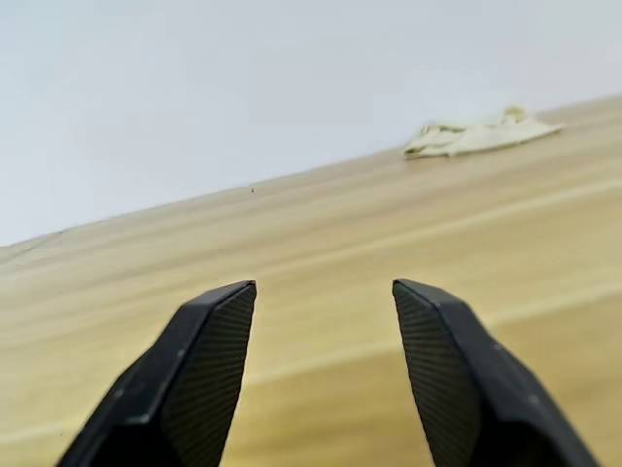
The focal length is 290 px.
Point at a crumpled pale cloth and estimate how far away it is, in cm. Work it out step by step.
Location: (477, 133)
Edge pixels: (406, 148), (539, 120)
Span in the image = sqrt((539 - 406)^2 + (148 - 120)^2) = 136 px
Actual span: about 23.2 cm
Distance from the camera = focal length * actual span / span in the image = 290 * 23.2 / 136 = 49.5 cm
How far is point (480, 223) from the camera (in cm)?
26.1
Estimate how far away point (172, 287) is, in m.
0.28
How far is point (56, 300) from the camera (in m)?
0.31
